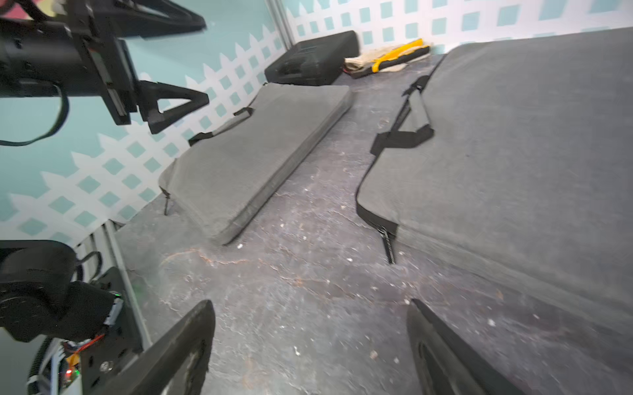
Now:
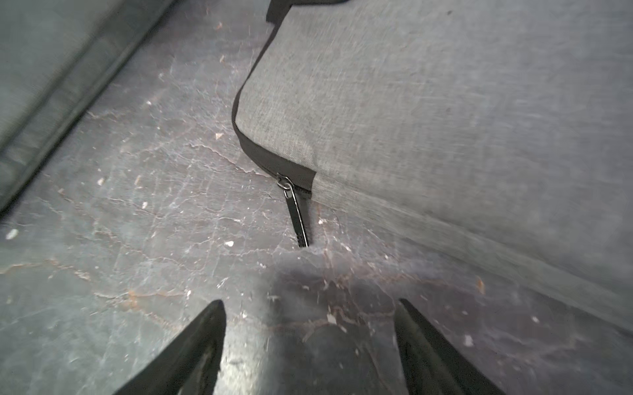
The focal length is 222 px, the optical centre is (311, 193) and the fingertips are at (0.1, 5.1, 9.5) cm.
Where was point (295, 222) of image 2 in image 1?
[386, 250]
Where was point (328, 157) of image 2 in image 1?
[405, 217]
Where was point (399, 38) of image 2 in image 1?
[441, 166]
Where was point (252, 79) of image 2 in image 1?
[365, 180]
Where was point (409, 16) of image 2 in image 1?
[446, 156]
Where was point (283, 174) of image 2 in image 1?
[381, 225]
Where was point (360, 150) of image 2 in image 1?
[422, 215]
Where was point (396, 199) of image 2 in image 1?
[441, 239]
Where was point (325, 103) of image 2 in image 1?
[403, 193]
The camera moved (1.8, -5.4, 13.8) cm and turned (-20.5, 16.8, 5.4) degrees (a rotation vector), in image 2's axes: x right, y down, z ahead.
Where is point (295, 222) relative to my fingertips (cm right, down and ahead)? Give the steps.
Match in image 1: (386, 250)
Lens distortion: small, but non-square pixels can throw off triangulation
Depth ≈ 13.2 cm
Right of the camera = (x − centre x) × depth / focal length = (295 − 311) × 13.2 / 222 = -1.0 cm
Down from the camera = (y − centre y) × depth / focal length = (222 − 193) × 13.2 / 222 = 1.7 cm
Offset = (right, down, depth) − fingertips = (-1.0, 1.7, 13.2) − (0.1, 5.1, 9.5) = (-1.1, -3.4, 3.7) cm
If I closed now, would that point be between the fingertips? no
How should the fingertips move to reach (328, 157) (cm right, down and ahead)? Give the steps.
Match in image 1: (405, 217)
Lens distortion: small, but non-square pixels can throw off triangulation
Depth ≈ 11.5 cm
Right of the camera ≈ 0.9 cm
Down from the camera ≈ -1.7 cm
Offset = (right, down, depth) − fingertips = (0.9, -1.7, 11.5) − (0.1, 5.1, 9.5) = (0.8, -6.8, 2.0) cm
If I closed now, would that point be between the fingertips? no
